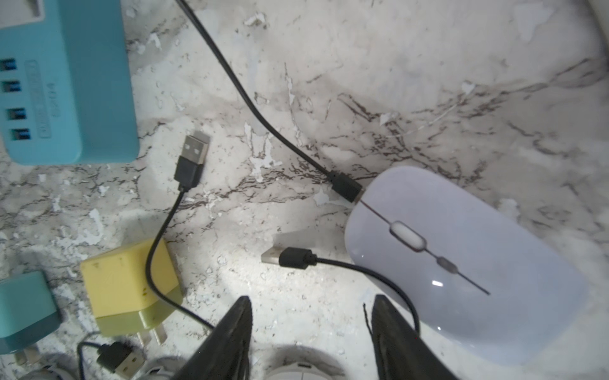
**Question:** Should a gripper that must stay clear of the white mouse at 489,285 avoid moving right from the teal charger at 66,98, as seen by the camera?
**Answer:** Yes.

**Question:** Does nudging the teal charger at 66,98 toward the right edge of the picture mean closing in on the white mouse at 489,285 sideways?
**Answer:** Yes.

